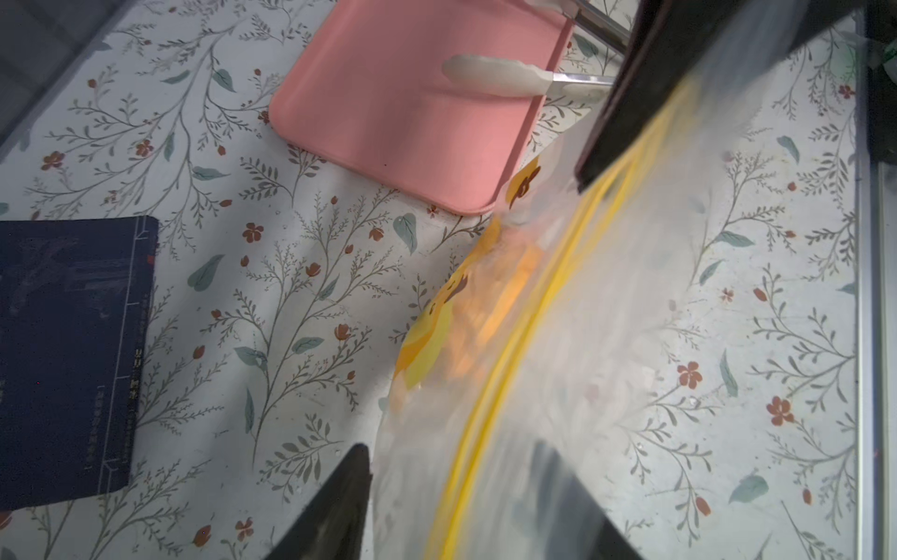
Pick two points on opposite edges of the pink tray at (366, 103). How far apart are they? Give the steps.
Actual span ≈ 22.2 cm
Opposite edges: (314, 35), (534, 124)
Span in the image = √((534 - 314)² + (124 - 35)²) = 237 px
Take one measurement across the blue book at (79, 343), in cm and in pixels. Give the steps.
Actual span ≈ 18.2 cm
Opposite edges: (79, 220), (79, 497)
Span in the image = 497 - 220 = 277 px
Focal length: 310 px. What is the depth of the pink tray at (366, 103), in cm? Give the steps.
Depth = focal length × actual span / span in the image = 310 × 22.2 / 237 = 29.0 cm
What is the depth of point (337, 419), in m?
0.218
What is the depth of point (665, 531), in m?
0.202
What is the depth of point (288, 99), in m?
0.284
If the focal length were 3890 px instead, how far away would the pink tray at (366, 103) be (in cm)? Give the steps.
Depth = focal length × actual span / span in the image = 3890 × 22.2 / 237 = 364.4 cm
